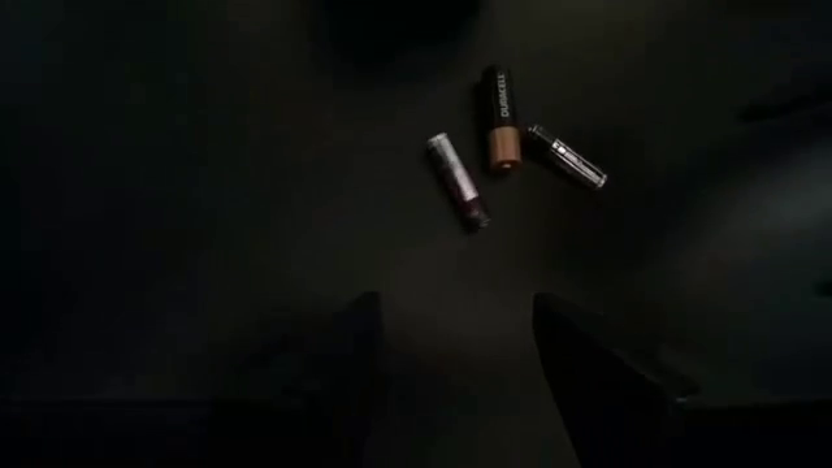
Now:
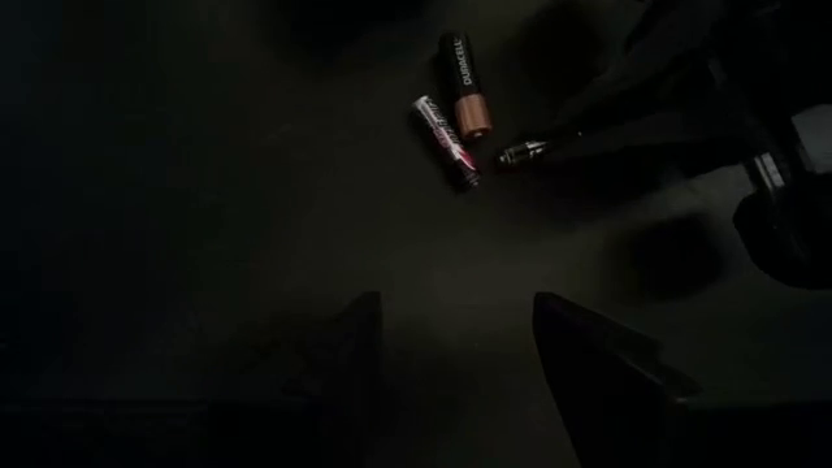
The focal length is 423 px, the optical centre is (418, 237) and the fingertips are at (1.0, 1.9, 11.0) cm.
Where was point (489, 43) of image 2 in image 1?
[529, 80]
